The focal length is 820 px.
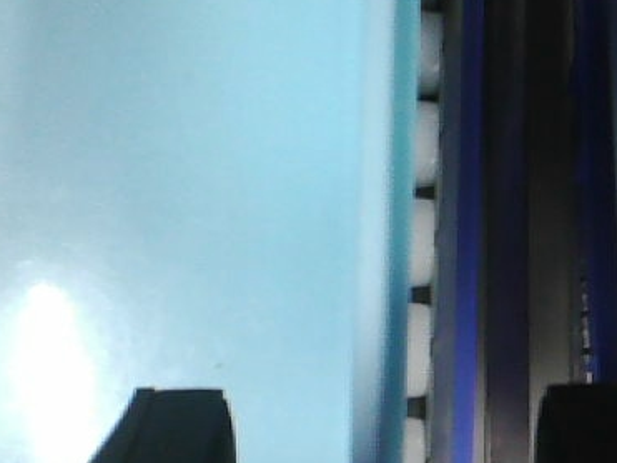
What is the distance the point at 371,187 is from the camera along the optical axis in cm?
18.2

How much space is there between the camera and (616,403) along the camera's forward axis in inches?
3.78

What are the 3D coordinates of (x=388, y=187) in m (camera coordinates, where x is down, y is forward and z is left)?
(-0.009, 0.176, -0.017)

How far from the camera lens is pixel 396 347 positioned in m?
0.169

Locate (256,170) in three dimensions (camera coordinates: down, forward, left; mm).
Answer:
(-16, 212, 13)

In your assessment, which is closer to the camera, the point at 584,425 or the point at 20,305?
the point at 584,425

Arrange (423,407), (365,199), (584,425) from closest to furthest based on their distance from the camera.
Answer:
(584,425) < (365,199) < (423,407)

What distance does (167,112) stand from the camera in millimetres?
214

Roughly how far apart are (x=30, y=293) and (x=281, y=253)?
0.063 metres

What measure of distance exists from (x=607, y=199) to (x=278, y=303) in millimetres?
114

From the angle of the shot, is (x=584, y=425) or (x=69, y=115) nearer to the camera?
(x=584, y=425)

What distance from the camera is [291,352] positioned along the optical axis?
0.208m

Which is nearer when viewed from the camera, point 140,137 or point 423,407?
point 140,137

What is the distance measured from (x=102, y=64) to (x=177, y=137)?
27 mm

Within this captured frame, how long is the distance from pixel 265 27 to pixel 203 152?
0.036 metres

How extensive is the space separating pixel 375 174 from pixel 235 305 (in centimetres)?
5.6

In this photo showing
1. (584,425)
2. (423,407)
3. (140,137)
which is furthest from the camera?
(423,407)

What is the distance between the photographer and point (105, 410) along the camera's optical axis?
0.207 metres

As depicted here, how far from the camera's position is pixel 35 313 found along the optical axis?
8.40 inches

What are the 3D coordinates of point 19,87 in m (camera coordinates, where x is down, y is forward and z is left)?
(-0.037, 0.216, 0.073)

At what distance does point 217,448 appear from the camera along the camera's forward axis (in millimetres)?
97

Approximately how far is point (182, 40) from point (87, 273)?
0.064m

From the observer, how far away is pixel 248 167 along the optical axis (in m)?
0.212
